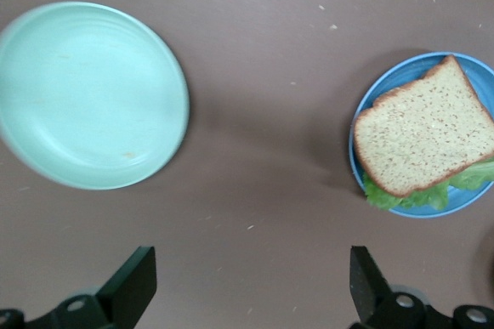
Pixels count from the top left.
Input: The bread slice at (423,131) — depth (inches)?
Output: 13.3 inches.
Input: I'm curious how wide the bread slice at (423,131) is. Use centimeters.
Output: 13.2 centimeters.
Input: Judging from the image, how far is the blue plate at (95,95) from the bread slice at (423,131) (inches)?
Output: 13.9 inches.
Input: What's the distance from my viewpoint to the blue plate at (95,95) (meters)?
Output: 0.360 meters.
